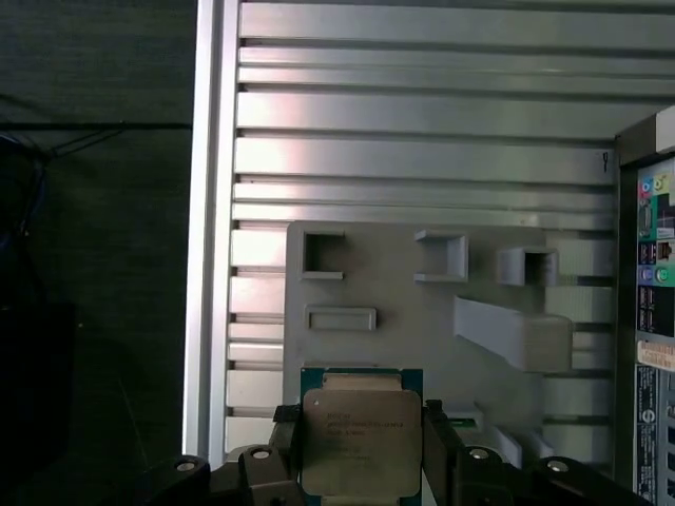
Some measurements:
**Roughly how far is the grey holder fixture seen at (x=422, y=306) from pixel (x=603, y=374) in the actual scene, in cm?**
Around 16.9 cm.

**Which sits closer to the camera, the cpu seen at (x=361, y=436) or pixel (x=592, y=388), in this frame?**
The cpu seen at (x=361, y=436).

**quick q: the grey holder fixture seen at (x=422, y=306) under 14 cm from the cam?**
No.

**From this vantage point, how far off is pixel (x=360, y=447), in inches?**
Around 5.9 in.

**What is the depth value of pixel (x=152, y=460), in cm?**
Around 118.5 cm.

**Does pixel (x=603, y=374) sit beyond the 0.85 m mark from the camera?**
No.

